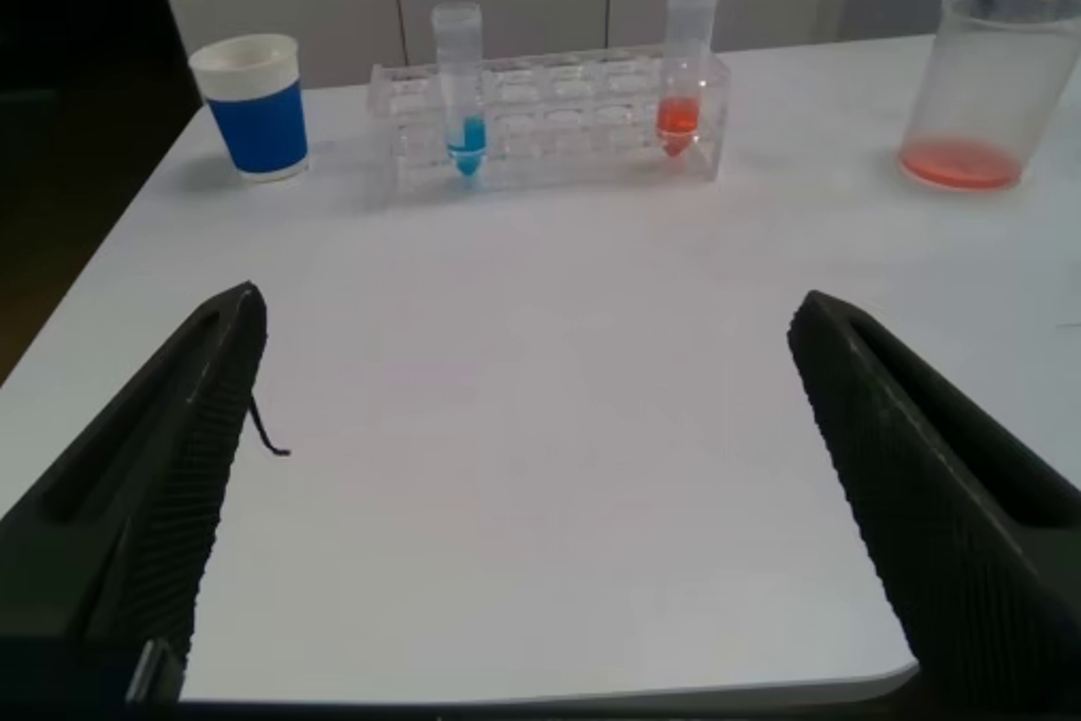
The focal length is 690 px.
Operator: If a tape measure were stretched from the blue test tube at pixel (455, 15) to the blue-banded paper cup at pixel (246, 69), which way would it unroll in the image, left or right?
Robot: Left.
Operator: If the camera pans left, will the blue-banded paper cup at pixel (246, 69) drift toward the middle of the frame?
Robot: Yes.
